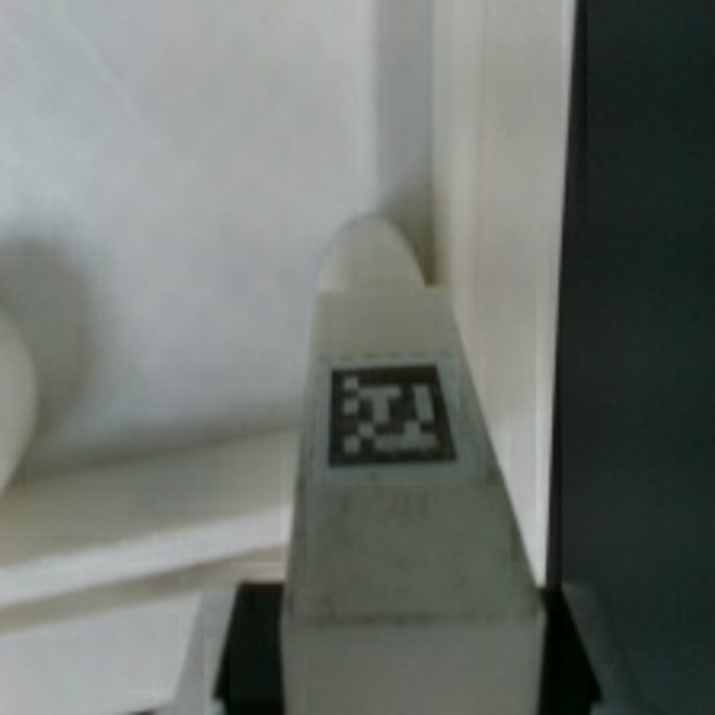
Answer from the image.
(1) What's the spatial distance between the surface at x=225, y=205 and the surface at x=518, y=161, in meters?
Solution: They're about 0.078 meters apart.
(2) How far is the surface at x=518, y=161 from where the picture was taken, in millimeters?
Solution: 117 millimeters or so.
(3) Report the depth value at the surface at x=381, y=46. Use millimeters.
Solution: I'd estimate 134 millimeters.
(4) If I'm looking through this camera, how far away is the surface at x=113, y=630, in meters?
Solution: About 0.136 meters from the camera.
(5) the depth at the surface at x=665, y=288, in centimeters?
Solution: 15.9 centimeters, roughly.
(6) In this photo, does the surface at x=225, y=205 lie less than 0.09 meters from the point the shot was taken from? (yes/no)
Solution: no
